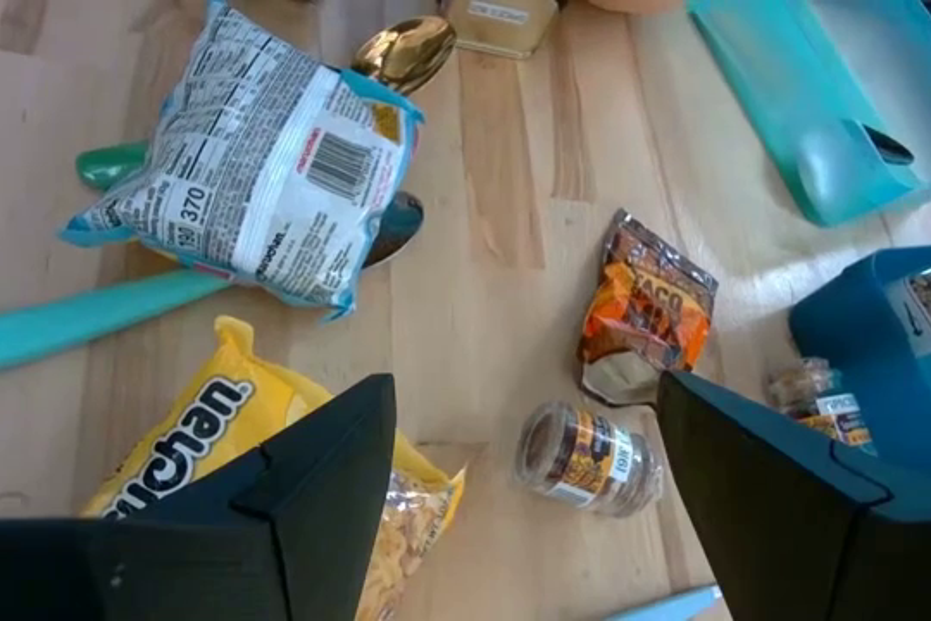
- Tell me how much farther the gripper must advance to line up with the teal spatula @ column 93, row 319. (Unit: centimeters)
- 10.4 cm ahead.
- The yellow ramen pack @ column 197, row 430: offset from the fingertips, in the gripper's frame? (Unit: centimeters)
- You'd move 10.6 cm to the left, 4.7 cm down and 6.2 cm forward.
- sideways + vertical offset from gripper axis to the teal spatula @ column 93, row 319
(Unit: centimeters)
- In the gripper's frame, pointing the fingers straight at the teal spatula @ column 93, row 319 calls for a shift of 16.3 cm to the left and 2.5 cm down.
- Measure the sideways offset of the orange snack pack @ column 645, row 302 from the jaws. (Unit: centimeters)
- My estimate is 7.5 cm to the right.
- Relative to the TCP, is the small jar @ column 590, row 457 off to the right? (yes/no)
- yes
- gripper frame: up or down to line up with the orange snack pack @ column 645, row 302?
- To aim directly at the orange snack pack @ column 645, row 302, the end effector must shift, in its own frame, down.
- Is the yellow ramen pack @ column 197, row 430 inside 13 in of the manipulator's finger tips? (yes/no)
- yes
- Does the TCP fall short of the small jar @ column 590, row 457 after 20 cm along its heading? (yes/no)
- no
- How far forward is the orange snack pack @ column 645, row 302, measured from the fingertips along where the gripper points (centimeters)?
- That'd be 18.9 cm.
